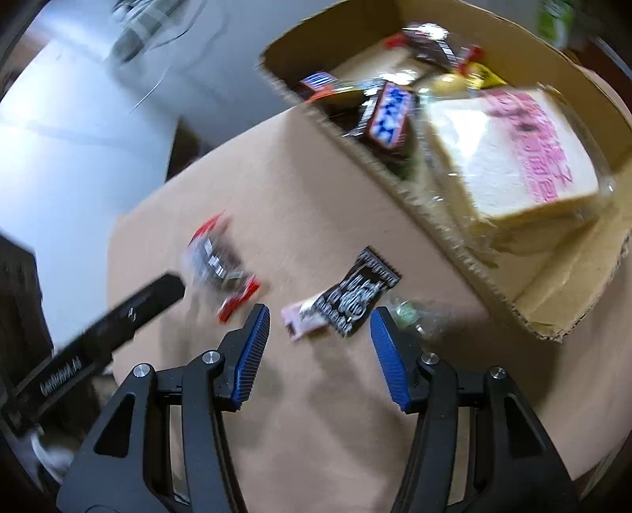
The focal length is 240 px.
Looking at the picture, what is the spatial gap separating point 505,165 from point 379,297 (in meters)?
0.103

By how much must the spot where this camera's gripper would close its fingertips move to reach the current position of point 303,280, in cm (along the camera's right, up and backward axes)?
(-1.1, 1.6, -3.3)

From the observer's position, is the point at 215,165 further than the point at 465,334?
Yes

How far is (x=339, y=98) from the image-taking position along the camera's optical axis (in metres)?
0.134

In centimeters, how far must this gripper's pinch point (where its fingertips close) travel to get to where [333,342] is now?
3.0

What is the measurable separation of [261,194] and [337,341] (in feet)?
0.414

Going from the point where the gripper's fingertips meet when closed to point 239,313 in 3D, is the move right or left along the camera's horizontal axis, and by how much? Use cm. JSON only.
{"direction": "left", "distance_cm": 6.2}

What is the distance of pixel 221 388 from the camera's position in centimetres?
6.4

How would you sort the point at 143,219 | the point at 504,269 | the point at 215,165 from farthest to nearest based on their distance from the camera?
the point at 143,219 → the point at 215,165 → the point at 504,269

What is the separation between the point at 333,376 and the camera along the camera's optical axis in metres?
0.142

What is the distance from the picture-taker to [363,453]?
12.2 centimetres

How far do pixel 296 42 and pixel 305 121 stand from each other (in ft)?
0.251

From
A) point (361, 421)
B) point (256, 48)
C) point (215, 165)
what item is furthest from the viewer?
point (256, 48)

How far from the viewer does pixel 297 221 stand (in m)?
0.173

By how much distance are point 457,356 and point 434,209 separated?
89mm

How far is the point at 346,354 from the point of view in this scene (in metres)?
0.142

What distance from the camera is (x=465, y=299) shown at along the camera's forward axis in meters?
0.121

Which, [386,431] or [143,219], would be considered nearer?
[386,431]

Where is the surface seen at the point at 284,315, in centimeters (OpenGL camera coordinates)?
(-2.3, -4.5, -16.2)

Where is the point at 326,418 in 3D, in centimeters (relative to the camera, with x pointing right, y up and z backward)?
(0.6, -11.6, -13.8)

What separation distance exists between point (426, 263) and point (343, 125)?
0.345 feet

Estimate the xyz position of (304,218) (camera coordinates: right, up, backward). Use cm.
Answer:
(-0.9, 2.2, -17.1)

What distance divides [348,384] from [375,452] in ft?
0.195

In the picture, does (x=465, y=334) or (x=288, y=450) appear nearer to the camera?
(x=465, y=334)

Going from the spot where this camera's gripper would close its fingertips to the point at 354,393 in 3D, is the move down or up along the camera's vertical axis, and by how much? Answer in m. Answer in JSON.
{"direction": "down", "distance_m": 0.056}

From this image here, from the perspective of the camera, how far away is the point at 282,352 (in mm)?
159

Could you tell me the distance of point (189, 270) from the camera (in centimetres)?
20.9
